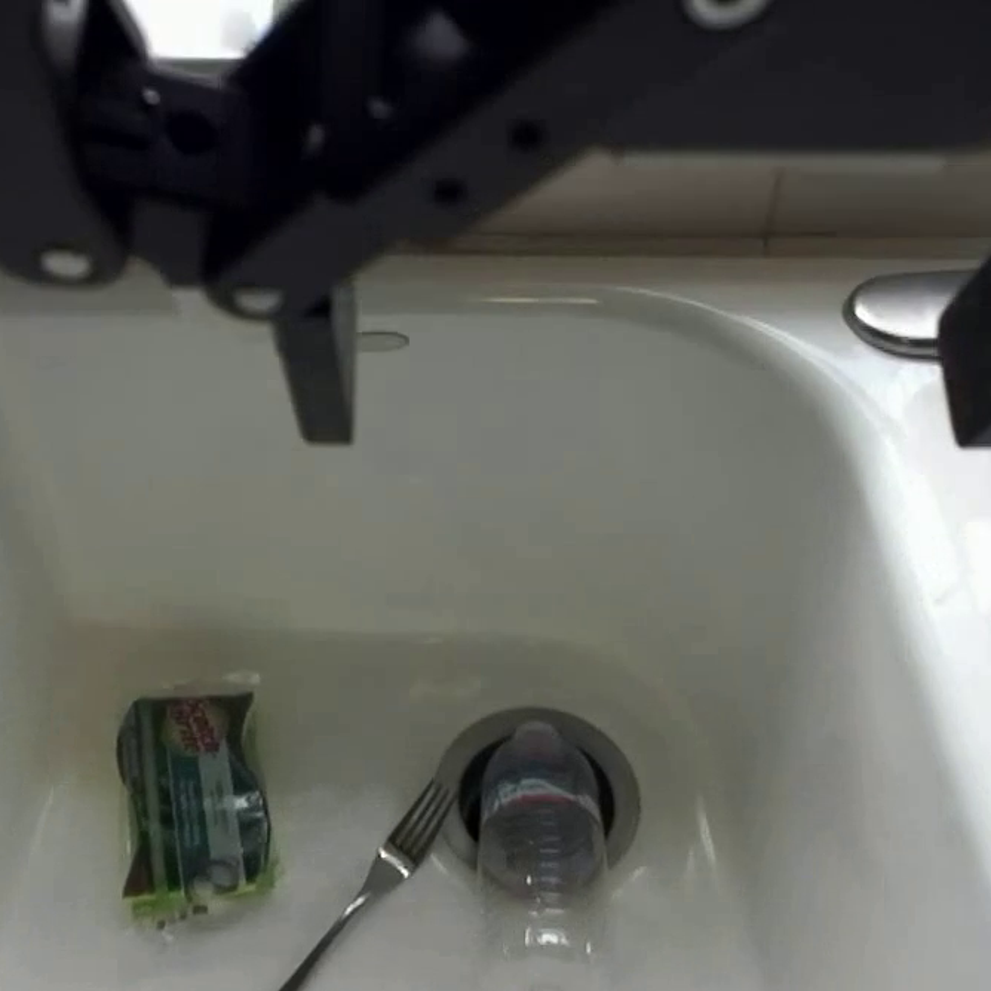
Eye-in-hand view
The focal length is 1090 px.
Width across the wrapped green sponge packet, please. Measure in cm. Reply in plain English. 5.0 centimetres, roughly.
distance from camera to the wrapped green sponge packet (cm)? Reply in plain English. Looks like 39.4 centimetres.
